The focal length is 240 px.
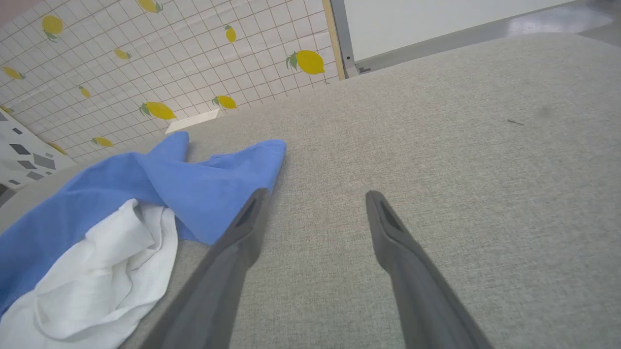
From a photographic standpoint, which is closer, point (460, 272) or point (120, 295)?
point (460, 272)

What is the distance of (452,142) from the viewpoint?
216 mm

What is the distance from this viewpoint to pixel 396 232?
8.5cm

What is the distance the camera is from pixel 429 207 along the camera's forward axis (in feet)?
0.591

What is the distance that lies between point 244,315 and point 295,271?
4.4 centimetres

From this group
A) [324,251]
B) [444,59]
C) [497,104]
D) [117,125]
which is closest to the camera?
[324,251]

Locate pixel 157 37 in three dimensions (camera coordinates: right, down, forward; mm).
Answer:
(-473, -426, 732)

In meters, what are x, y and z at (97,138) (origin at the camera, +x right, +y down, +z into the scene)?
(-0.907, -0.156, 1.004)

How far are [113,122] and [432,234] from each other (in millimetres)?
1199

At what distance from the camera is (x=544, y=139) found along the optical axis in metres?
0.195

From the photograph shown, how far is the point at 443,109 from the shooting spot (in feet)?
0.813

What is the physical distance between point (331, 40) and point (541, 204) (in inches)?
29.43

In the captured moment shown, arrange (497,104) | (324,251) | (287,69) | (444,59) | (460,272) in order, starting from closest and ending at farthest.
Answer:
(460,272) < (324,251) < (497,104) < (444,59) < (287,69)

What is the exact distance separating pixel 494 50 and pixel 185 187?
15.68 inches

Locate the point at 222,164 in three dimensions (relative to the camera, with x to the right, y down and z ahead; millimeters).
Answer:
(-90, -11, 250)

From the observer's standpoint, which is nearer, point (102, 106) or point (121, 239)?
point (121, 239)

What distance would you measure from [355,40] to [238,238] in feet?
3.384

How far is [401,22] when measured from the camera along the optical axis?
89.6 cm

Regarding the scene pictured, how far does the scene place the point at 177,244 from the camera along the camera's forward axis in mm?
213

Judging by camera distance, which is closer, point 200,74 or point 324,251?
point 324,251

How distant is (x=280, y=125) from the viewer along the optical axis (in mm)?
308

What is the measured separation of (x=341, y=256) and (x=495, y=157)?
0.148 metres

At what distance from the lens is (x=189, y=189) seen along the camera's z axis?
21.4 cm
